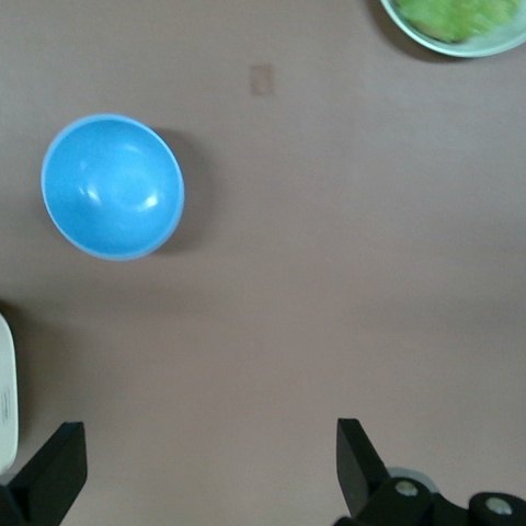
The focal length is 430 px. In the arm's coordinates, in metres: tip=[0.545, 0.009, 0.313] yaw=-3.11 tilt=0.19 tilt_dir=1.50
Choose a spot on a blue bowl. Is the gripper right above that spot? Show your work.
Blue bowl: at (113, 191)
Spot straight below the gripper: (236, 244)
Gap right in the image ≈ -0.127 m
Gap up in the image ≈ 0.061 m
Image right, in the arm's axes = (cos(yaw), sin(yaw)) = (cos(-3.11), sin(-3.11)) = (-1.000, -0.032)
Image up, in the arm's axes = (-sin(yaw), cos(yaw)) = (0.032, -1.000)
Move = gap right × image right + gap up × image up = -0.127 × (-1.000, -0.032) + 0.061 × (0.032, -1.000) = (0.129, -0.057) m
Target = tip + move = (0.545, 0.009) + (0.129, -0.057) = (0.674, -0.048) m
Length of the move = √(0.129² + (-0.057)²) = 0.141 m
Lined up (within 0.02 m)? 0.141 ≥ 0.02, so no
